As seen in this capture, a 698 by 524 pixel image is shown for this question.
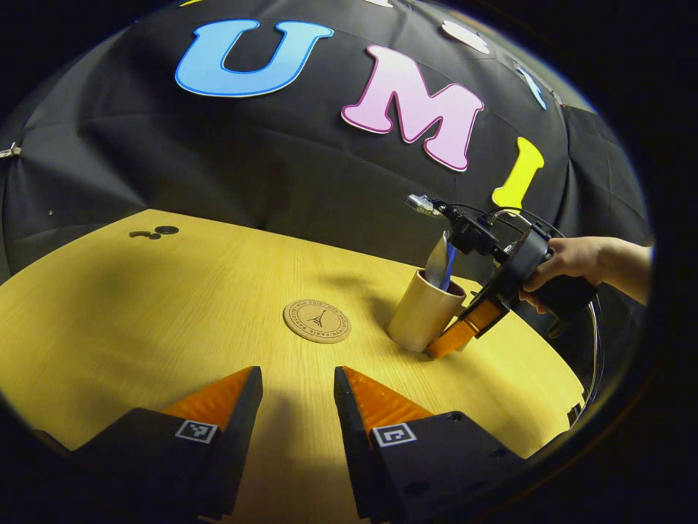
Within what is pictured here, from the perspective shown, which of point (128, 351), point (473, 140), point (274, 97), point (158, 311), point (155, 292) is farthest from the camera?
point (473, 140)

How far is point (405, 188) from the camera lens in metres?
0.532

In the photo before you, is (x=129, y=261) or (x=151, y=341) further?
(x=129, y=261)

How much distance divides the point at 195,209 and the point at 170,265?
27.2cm

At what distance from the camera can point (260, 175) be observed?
45.3cm

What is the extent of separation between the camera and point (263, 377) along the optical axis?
17.6 centimetres

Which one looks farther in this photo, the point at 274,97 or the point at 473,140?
the point at 473,140

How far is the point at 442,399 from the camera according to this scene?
0.698 feet

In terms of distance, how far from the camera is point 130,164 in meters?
0.323

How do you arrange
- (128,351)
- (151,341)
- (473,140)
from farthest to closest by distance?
(473,140) → (151,341) → (128,351)

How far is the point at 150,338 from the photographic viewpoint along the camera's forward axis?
15.0 centimetres

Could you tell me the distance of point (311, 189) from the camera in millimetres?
500

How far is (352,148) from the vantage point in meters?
0.450

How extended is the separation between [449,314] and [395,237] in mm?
376

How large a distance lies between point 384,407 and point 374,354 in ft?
0.578

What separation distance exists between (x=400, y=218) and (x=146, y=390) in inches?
24.12

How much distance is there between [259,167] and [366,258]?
1.211ft

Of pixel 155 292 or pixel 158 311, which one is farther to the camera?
pixel 155 292

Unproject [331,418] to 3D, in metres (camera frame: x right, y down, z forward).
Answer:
(-0.007, 0.152, 0.159)

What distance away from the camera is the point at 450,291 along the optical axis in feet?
1.040

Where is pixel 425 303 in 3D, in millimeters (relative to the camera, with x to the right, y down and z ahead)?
(98, 58, 276)

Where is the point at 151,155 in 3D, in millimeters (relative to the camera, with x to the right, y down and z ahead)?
(-433, -292, 334)

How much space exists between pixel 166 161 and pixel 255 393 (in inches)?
22.09
